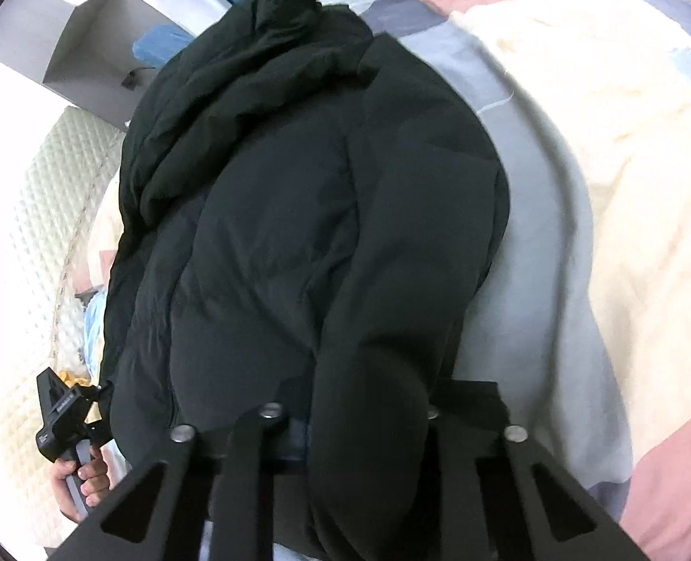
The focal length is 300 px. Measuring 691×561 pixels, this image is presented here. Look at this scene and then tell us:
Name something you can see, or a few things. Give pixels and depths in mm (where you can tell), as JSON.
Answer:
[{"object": "off-white diamond-quilted panel", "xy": [48, 212]}, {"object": "black jacket", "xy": [302, 212], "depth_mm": 180}]

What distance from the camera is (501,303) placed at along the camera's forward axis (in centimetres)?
13.4

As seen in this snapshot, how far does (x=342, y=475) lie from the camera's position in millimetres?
63

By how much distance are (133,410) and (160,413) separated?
46mm

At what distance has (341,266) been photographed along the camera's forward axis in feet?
0.507

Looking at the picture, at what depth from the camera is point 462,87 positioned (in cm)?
19.0

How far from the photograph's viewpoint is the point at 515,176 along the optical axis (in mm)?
149

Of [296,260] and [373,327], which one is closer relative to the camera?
[373,327]

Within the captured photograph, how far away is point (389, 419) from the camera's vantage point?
72 mm

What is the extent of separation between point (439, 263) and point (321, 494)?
0.274ft

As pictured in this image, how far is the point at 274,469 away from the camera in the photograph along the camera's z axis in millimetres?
64

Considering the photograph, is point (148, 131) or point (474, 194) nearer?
point (474, 194)

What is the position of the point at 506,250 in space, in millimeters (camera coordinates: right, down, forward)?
(86, -16, 140)

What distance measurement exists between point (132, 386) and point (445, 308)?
0.960 ft

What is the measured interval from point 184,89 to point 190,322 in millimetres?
255

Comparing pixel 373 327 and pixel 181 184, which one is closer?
pixel 373 327

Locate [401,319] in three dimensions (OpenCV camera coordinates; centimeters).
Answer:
(1.8, 1.3, 9.3)

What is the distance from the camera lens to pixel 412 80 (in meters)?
0.145
